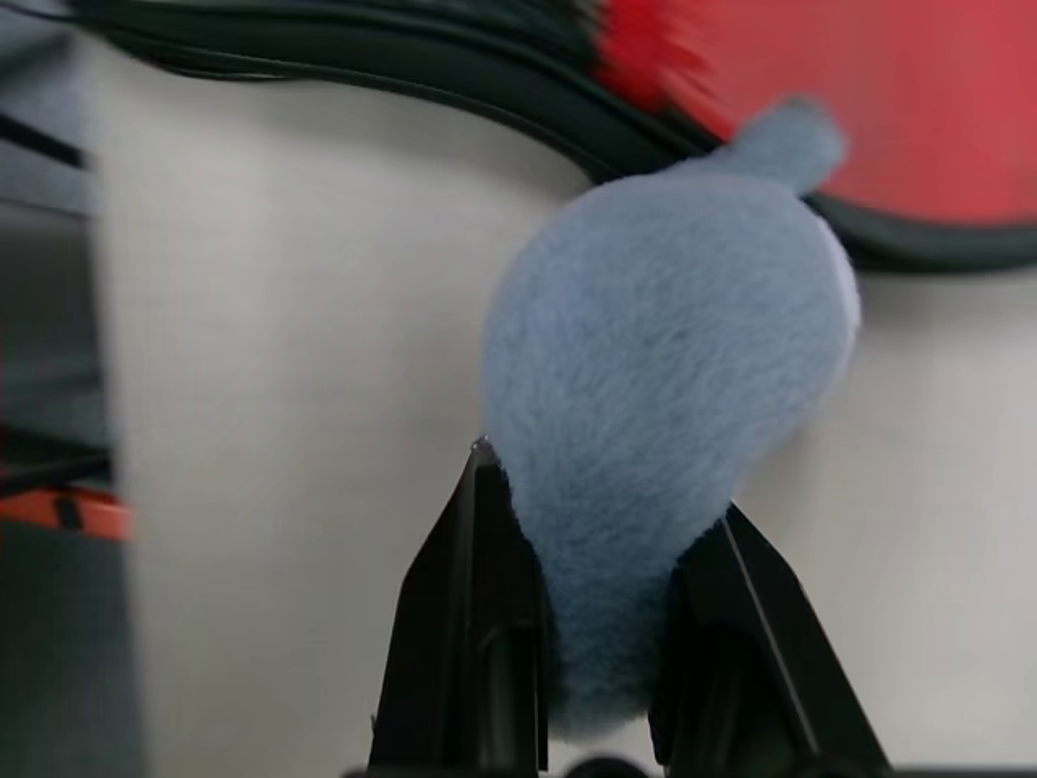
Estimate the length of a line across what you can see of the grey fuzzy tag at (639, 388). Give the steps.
Actual size ~ 3.2 cm
Opposite edges: (493, 303), (759, 459)
Size in the image = sqrt((759 - 493)**2 + (459 - 303)**2) = 308 px
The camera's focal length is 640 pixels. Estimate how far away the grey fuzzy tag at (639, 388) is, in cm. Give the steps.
Distance = focal length * actual size / size in the image = 640 * 3.2 / 308 = 6.6 cm
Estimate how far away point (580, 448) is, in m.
0.062
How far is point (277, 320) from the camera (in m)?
0.132
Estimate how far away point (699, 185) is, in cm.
7.0
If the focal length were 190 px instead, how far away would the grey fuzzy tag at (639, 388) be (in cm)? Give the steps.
Distance = focal length * actual size / size in the image = 190 * 3.2 / 308 = 2.0 cm
